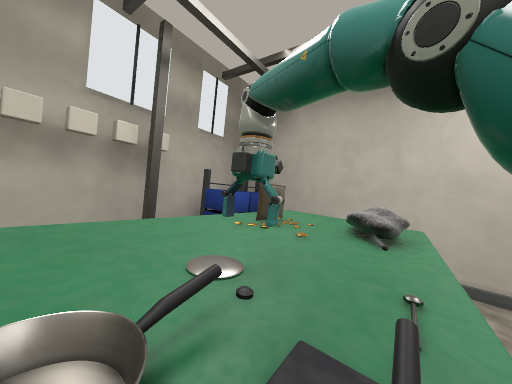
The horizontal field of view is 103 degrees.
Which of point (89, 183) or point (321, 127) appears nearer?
point (89, 183)

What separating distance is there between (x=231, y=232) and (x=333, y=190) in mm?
2734

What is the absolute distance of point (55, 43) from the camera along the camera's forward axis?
6.310ft

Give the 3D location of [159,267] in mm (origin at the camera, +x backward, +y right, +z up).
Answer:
(-504, -238, -187)

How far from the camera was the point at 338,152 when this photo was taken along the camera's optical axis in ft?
10.802

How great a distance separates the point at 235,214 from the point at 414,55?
58.25 inches

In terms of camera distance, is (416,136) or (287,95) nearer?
(287,95)

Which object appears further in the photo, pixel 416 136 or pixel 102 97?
pixel 416 136

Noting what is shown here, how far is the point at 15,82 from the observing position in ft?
5.755

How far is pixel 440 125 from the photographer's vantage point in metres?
2.578

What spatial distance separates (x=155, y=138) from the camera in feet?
7.524

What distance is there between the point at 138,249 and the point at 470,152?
3.463 metres

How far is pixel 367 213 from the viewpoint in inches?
46.37

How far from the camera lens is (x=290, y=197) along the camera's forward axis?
3.756 meters

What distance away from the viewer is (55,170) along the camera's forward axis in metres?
2.005

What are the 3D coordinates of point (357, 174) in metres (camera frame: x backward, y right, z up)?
(-3.114, 1.550, 0.267)

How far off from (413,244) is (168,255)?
1242mm

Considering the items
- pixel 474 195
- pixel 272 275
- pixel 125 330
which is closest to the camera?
pixel 125 330

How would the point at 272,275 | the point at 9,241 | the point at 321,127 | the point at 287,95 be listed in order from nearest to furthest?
the point at 287,95, the point at 272,275, the point at 9,241, the point at 321,127

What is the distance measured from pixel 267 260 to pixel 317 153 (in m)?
3.161

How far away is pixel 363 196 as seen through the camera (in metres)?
3.053

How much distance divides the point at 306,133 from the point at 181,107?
2.104 m

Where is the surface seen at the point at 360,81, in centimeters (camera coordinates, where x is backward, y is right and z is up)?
(-20.3, 10.4, 11.0)
